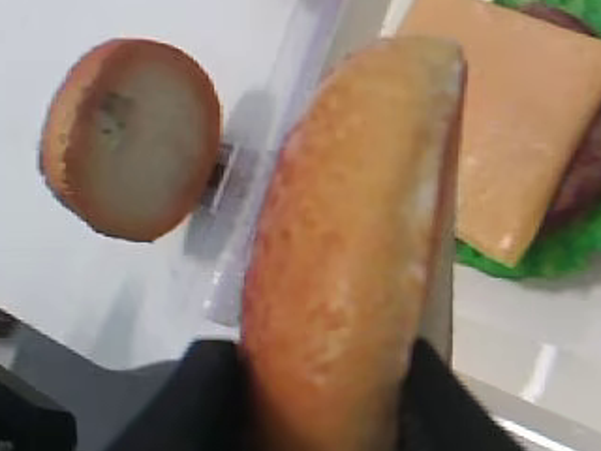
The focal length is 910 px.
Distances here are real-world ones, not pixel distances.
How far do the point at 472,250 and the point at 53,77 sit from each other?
34.2 cm

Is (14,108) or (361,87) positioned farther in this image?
(14,108)

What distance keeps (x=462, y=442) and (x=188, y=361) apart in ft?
0.12

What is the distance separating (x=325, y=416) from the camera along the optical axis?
9.9 cm

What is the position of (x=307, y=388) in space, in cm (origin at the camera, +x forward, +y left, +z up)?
(10.0, -0.1, -1.8)

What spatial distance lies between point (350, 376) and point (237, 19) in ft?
1.41

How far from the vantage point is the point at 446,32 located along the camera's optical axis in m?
0.35

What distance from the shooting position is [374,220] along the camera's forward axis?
0.10 meters

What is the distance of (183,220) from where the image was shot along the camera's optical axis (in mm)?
463

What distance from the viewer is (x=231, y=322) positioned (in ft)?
1.47

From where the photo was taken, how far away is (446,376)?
105mm

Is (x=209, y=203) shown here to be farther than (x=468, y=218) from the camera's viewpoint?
Yes

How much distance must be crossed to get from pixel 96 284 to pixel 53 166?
0.420 ft

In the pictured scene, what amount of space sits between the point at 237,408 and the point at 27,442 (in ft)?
1.02

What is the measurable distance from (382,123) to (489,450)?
0.04 meters

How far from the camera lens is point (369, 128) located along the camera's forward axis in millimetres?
108

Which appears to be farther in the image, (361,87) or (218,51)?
(218,51)

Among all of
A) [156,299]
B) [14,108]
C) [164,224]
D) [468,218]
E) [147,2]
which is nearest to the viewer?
[468,218]

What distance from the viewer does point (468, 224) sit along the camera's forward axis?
33.1 cm

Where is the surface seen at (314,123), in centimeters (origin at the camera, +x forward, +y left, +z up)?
(11.3, -0.2, 1.3)

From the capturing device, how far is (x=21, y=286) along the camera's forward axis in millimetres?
554

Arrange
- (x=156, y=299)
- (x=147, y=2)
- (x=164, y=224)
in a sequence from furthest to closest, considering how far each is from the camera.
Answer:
(x=147, y=2) > (x=156, y=299) > (x=164, y=224)

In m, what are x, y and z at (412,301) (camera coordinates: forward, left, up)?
(0.101, -0.012, -0.008)
